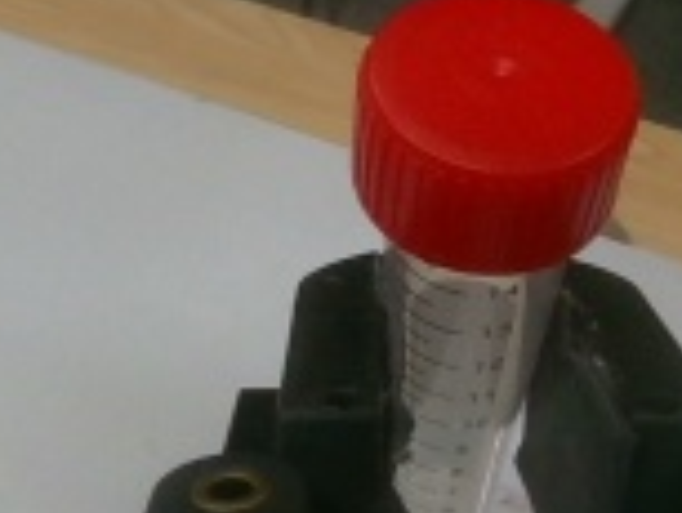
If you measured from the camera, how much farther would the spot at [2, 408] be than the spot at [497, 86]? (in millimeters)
232 millimetres
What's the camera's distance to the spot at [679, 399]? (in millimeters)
72 millimetres
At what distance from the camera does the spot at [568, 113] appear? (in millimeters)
60 millimetres
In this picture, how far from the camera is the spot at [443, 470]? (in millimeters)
95 millimetres
